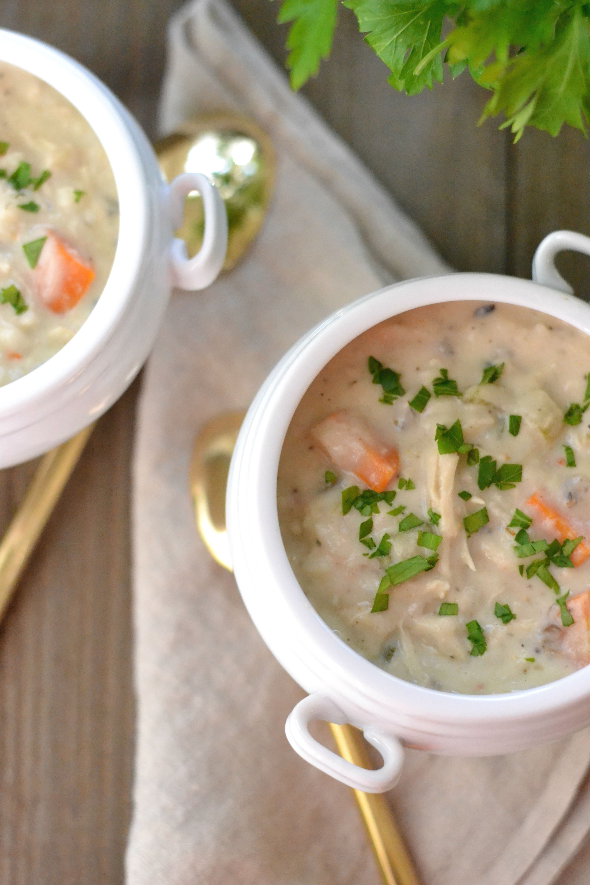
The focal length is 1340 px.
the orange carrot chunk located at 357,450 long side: 0.024 metres.
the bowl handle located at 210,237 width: 0.015 metres.
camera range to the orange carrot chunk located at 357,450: 0.352 metres.
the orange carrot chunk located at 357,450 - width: 0.013 metres.
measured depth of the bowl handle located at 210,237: 0.380 metres.
